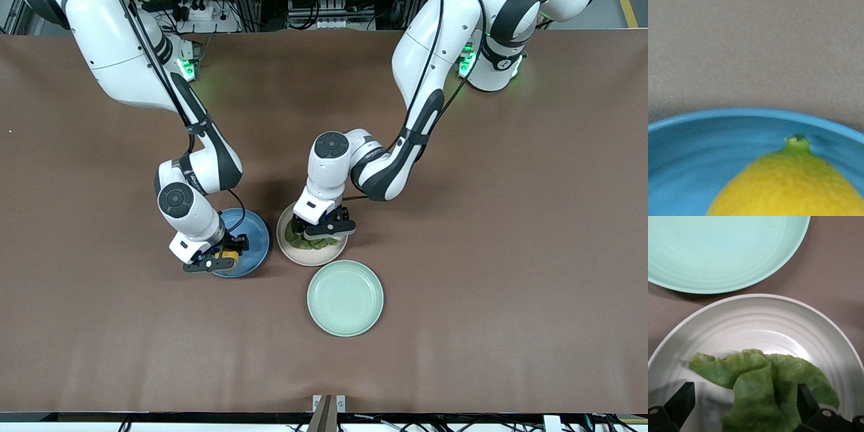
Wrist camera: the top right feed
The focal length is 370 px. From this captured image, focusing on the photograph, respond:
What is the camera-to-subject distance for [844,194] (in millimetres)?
108

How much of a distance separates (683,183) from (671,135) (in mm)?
23

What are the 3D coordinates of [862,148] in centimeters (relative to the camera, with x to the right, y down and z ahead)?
(3.7, 1.4, 12.3)

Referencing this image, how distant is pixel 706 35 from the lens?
0.16 metres

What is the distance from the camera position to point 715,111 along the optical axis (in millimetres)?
130

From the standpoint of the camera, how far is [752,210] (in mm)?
103

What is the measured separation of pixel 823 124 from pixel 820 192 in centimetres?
2.6

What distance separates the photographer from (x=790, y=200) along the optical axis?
0.10 metres

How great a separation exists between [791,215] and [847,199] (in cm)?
1.9

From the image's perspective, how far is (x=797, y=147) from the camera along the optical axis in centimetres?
12.8

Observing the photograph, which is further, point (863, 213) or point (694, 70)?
point (694, 70)

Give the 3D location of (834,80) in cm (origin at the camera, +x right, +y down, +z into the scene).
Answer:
(3.2, -1.1, 15.0)

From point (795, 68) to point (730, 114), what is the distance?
40 mm

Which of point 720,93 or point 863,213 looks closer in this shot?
point 863,213

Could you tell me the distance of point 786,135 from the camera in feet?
0.44

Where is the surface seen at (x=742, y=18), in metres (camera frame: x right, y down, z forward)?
(-0.005, -0.037, 0.159)

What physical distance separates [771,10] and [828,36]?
2.6cm

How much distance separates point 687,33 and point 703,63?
0.01 m

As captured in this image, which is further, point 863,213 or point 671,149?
point 671,149

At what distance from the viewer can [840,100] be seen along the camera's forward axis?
14.9 cm

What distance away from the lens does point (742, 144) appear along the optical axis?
0.461 ft
